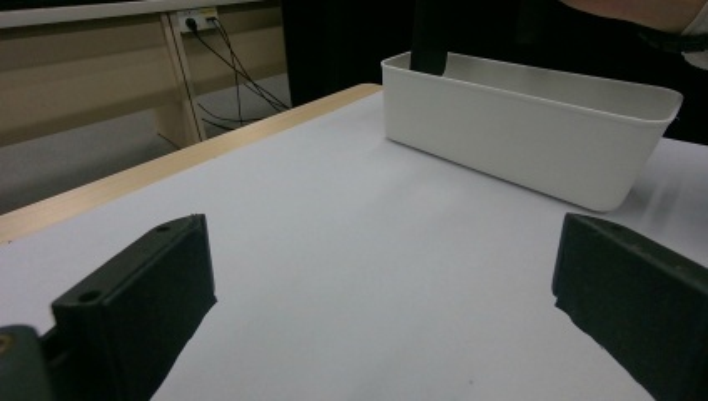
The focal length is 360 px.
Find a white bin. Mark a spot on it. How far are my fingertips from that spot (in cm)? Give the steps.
Where the fingertips would meet: pixel (387, 221), depth ≈ 11.2 cm
White bin: pixel (558, 131), depth ≈ 31.6 cm
Ahead = object depth − fingertip depth = 31.6 − 11.2 = 20.4 cm
Right of the fingertips ≈ 17.1 cm
Down from the fingertips ≈ -6.7 cm
Distance = √(ahead² + right² + down²) = √(20.4² + 17.1² + (-6.7)²) = 27.4 cm
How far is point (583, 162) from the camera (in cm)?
31.6
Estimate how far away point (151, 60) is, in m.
1.45
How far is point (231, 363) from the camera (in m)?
0.21
